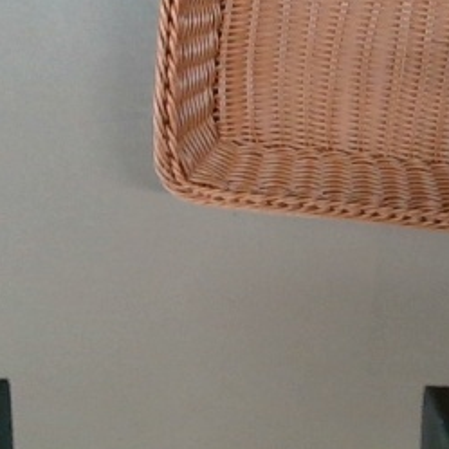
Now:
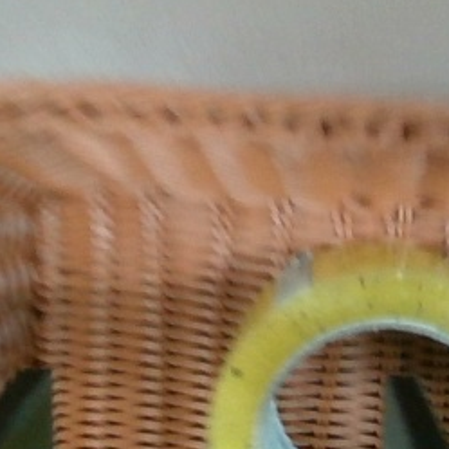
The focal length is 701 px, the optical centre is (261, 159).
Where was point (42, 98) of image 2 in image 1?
out of view
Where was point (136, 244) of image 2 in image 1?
out of view
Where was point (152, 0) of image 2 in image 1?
out of view
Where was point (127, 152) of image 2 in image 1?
out of view
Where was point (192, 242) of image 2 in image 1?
out of view
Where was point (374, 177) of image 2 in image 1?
out of view
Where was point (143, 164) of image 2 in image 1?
out of view
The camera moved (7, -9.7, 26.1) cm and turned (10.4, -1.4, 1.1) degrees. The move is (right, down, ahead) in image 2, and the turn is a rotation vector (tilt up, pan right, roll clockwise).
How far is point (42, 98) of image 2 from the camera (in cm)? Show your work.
In image 1: out of view, so can't triangulate
Depth by eye: about 21.1 cm
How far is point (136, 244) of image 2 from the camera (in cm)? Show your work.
In image 1: out of view, so can't triangulate
Depth by eye: about 27.2 cm
